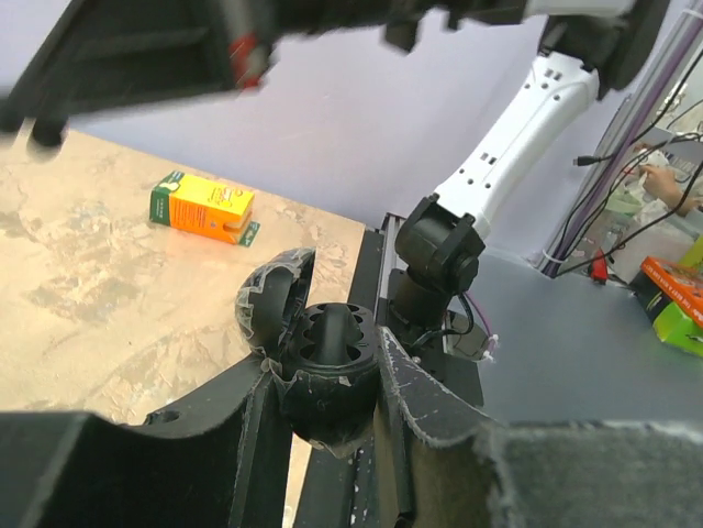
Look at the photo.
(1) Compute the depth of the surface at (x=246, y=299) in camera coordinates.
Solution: It's roughly 0.098 m from the lens.
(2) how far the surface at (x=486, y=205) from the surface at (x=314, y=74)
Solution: It comes to 0.396 m.
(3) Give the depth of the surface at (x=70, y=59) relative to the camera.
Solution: The depth is 0.165 m.
